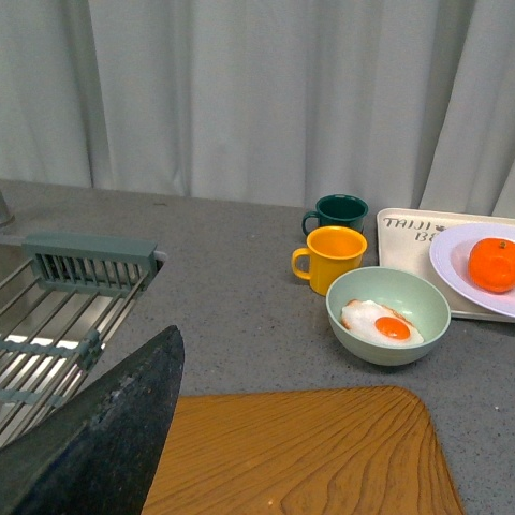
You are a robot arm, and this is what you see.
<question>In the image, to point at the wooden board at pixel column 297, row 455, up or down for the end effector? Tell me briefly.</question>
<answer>Down, as the camera sees it.</answer>
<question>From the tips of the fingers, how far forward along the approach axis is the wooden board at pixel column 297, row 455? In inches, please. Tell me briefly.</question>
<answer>Close to 6.0 in.</answer>
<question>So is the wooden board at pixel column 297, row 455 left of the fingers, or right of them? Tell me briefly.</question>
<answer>Left for the wooden board at pixel column 297, row 455.</answer>
